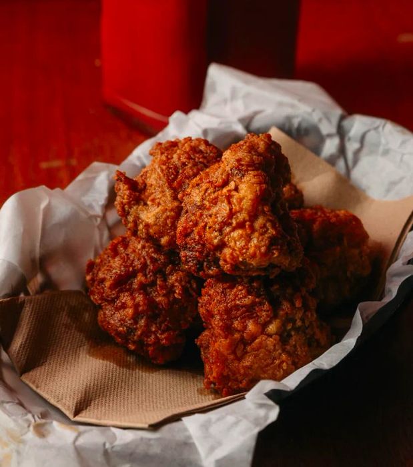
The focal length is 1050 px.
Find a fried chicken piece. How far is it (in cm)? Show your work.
Position in the image: (239, 213)
Endpoints: (219, 273), (263, 135)
Span in pixels = √((263 − 219)² + (273 − 135)²) = 145 px
Physical span ≈ 7.0 cm
Distance = focal length × physical span ÷ span in pixels = 1050 × 7.0 ÷ 145 = 50.7 cm
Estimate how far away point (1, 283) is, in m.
0.548
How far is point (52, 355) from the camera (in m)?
0.544
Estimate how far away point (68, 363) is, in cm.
54.5
